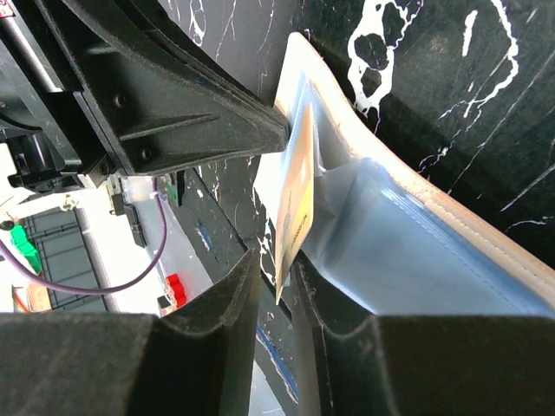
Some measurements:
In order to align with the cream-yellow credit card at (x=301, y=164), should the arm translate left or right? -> Right
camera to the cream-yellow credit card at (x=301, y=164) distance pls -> 138 mm
